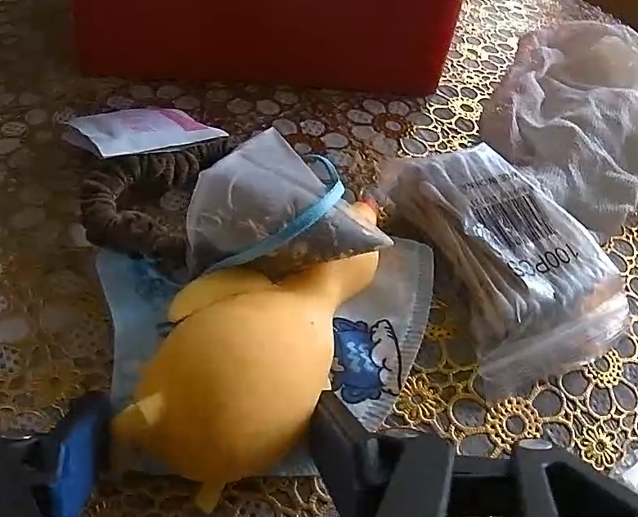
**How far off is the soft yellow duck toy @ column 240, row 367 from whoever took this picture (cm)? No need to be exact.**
Approximately 14 cm.

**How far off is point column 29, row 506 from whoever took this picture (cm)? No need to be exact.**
Approximately 7 cm.

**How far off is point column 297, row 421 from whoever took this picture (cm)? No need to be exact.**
Approximately 14 cm.

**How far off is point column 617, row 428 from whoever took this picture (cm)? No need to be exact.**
Approximately 19 cm.

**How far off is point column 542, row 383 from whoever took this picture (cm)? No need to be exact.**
Approximately 19 cm.

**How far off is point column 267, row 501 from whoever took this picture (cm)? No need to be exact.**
Approximately 15 cm.

